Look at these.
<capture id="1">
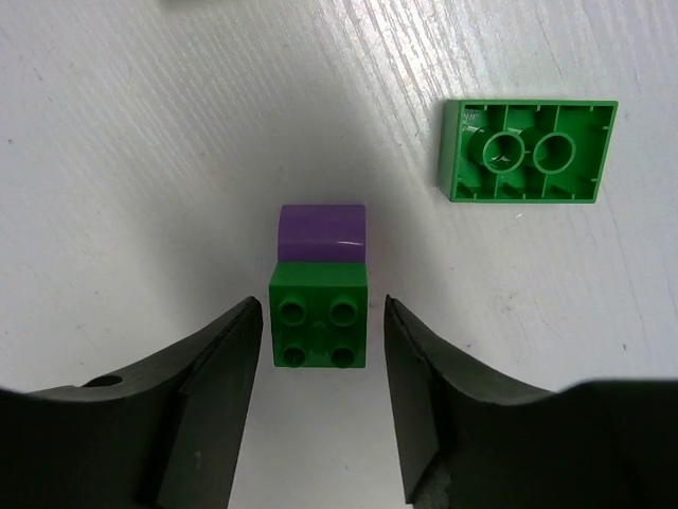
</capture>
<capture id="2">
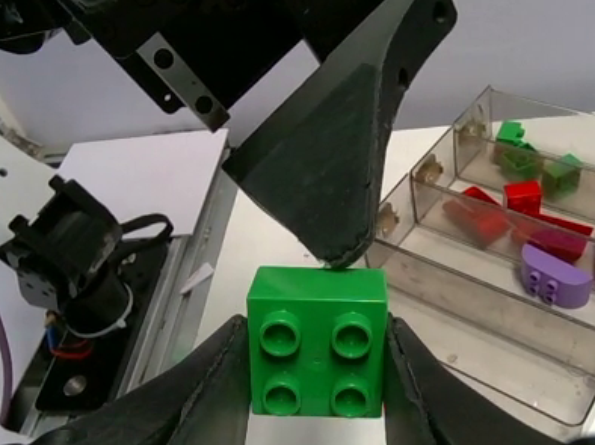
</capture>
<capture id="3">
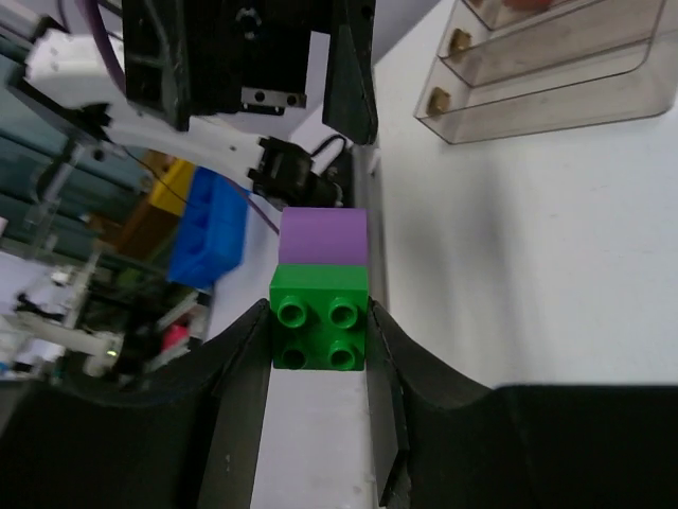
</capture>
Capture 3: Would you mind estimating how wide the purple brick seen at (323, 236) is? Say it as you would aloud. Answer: three centimetres
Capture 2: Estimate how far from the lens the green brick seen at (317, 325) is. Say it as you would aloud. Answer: thirteen centimetres
